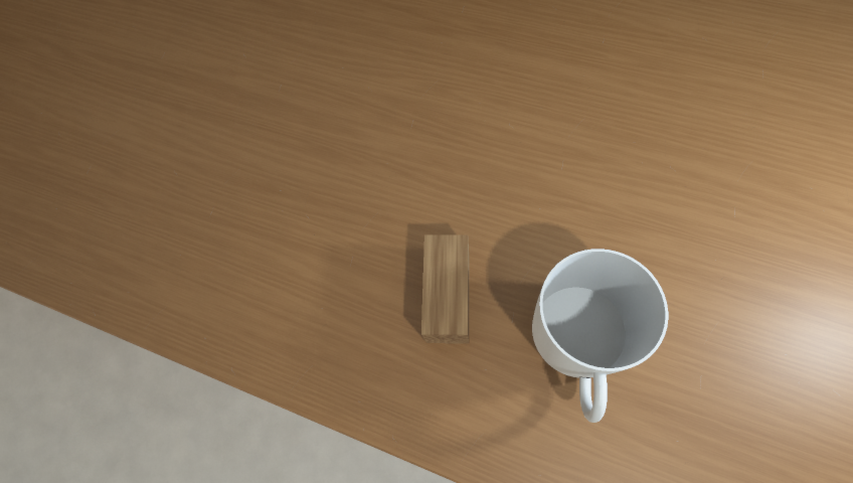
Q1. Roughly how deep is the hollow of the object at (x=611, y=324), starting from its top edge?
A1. around 10.2 cm

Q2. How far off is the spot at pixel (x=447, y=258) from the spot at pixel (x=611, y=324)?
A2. around 17.6 cm

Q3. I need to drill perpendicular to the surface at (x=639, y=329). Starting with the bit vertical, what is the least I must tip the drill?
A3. around 88°

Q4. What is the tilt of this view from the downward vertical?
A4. around 21°

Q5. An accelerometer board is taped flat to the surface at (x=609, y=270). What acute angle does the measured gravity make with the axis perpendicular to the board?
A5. around 88°

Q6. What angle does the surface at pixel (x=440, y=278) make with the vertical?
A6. around 90°

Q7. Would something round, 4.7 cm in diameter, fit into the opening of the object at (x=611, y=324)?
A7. yep

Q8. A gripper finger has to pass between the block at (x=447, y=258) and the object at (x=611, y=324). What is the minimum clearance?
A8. around 6.1 cm

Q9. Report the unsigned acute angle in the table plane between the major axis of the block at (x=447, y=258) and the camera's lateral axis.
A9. around 88°

